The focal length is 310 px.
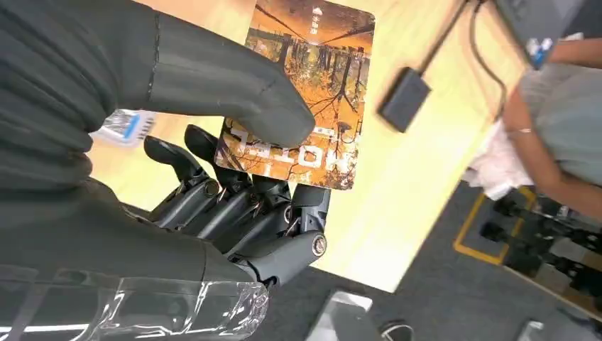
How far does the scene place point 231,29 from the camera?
27.8 centimetres

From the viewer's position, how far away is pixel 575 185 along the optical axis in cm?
61.8

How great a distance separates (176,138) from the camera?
0.28 m

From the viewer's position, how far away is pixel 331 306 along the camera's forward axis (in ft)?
3.73

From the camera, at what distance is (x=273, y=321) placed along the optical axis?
1093 mm

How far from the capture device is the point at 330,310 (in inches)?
44.88

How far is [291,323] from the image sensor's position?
3.689 ft

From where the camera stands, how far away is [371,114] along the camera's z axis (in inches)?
13.87

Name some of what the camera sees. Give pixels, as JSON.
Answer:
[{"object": "card", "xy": [301, 92]}]
